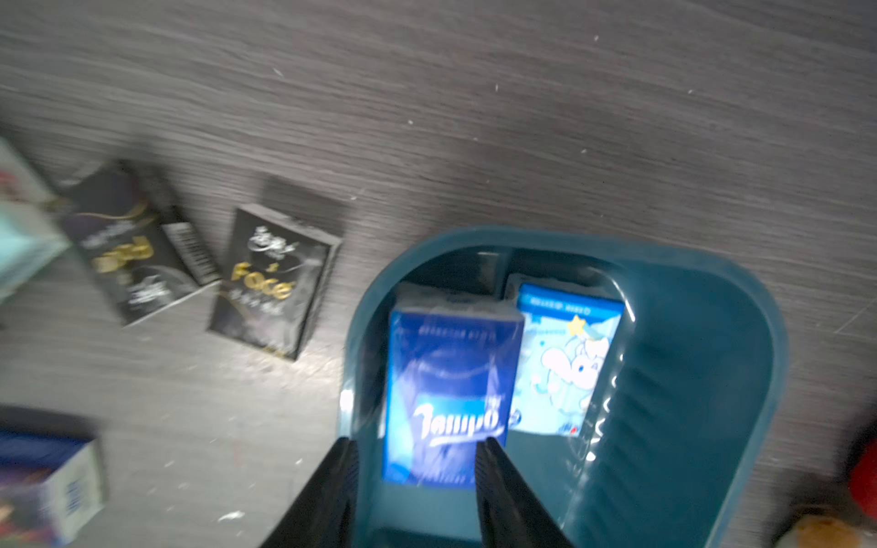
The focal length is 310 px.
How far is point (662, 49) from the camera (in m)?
0.147
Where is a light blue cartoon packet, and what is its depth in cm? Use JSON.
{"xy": [564, 361], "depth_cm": 14.9}
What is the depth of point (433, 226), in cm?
16.6
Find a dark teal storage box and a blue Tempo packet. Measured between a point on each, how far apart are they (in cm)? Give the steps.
Dark teal storage box: pixel (711, 379), depth ≈ 13.4 cm
Blue Tempo packet: pixel (451, 379), depth ≈ 11.9 cm
Difference in the image plane ≈ 11.5 cm
Depth difference = 13.4 - 11.9 = 1.5 cm
Total distance = √(difference in the image plane² + depth difference²) = √(11.5² + 1.5²) = 11.6 cm
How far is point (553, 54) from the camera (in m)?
0.148
